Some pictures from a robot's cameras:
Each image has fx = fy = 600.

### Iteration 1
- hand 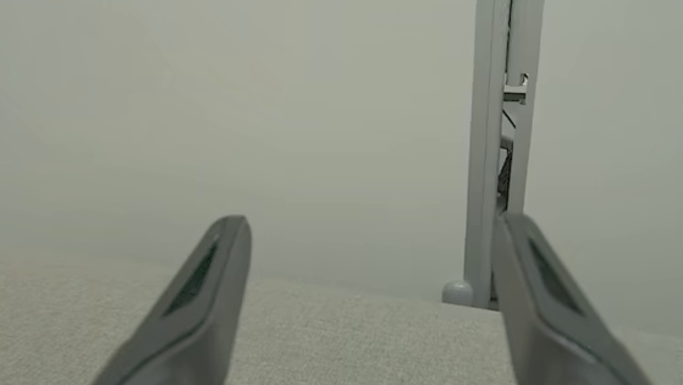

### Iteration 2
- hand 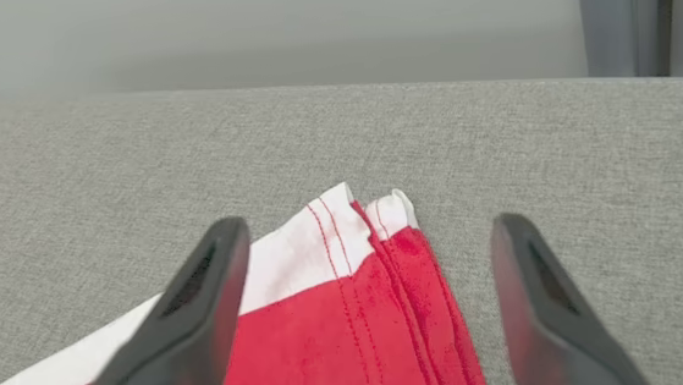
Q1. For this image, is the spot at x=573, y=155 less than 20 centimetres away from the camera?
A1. nope

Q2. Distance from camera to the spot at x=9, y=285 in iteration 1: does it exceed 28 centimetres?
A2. yep

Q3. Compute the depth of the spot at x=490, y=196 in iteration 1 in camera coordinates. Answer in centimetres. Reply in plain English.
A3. The camera sees the spot at x=490, y=196 in iteration 1 at a depth of 70.8 centimetres.

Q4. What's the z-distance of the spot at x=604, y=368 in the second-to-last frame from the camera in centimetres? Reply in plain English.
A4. The distance between the lens and the spot at x=604, y=368 in the second-to-last frame is 7.9 centimetres.

